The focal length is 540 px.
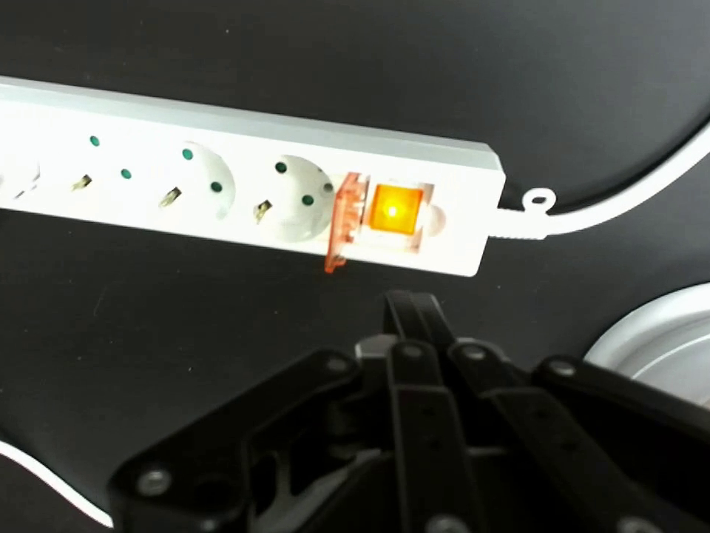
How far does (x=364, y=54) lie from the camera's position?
0.234 m

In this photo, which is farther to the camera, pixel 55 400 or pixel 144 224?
pixel 55 400

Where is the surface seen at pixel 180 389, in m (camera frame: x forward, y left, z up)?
(0.335, 0.110, -0.077)

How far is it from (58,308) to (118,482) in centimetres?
26.7

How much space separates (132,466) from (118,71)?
209 millimetres

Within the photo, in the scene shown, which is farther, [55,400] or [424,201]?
[55,400]

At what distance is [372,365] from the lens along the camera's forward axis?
5.17 inches

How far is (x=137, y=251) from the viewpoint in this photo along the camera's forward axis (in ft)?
0.940

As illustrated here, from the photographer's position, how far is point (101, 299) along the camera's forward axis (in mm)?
303

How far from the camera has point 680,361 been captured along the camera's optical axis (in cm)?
25.6

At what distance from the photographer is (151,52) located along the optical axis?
236mm

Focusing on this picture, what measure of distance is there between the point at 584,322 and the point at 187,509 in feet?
0.856

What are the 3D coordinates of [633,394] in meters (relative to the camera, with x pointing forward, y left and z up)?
(0.116, -0.057, -0.026)

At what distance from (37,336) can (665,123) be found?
0.352 m

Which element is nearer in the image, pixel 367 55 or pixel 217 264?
pixel 367 55

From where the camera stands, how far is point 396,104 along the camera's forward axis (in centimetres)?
24.4

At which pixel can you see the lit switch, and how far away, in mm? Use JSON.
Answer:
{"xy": [395, 209], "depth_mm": 229}

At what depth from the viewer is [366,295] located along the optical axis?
0.295 meters
